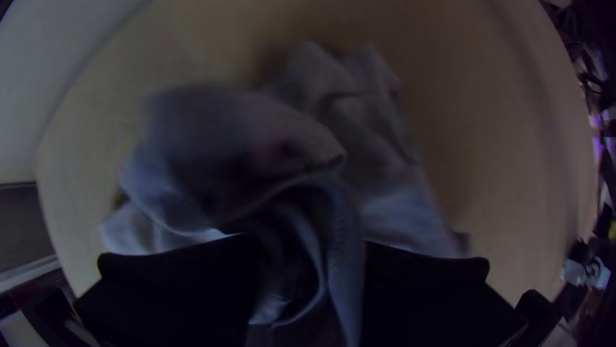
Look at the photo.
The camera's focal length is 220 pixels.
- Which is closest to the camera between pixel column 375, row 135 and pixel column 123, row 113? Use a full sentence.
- Between pixel column 375, row 135 and pixel column 123, row 113, the one more in the foreground is pixel column 375, row 135.
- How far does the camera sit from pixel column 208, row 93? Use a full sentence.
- From the viewpoint of this photo, pixel column 208, row 93 is 6.6 in away.
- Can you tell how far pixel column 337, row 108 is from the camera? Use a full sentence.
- The range from the camera to pixel column 337, row 108 is 5.9 in.
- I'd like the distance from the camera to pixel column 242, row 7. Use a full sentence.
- Relative to the camera, pixel column 242, row 7 sits at a depth of 6.7 in.
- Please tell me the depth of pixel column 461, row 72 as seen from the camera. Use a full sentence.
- Along the camera's viewing axis, pixel column 461, row 72 is 6.1 in out.
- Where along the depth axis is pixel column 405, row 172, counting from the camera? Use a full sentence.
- The z-distance from the camera to pixel column 405, row 172 is 5.9 in.
